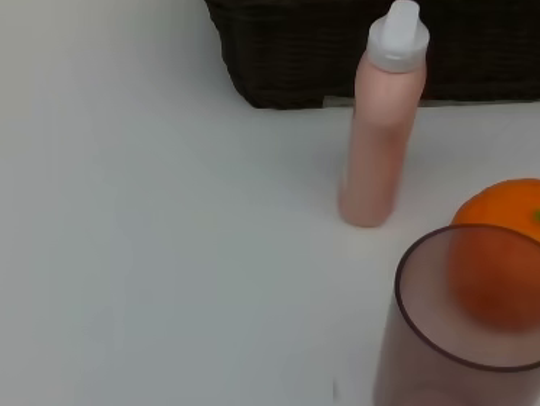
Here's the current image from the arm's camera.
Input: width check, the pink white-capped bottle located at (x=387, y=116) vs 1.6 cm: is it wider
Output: Yes.
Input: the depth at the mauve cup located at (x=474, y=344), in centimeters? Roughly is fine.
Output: 39 cm.
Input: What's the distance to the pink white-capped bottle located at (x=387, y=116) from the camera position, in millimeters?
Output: 426 mm.
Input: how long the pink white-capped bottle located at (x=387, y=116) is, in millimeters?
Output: 125 mm.
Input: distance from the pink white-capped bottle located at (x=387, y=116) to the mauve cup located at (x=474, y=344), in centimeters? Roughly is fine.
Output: 12 cm.
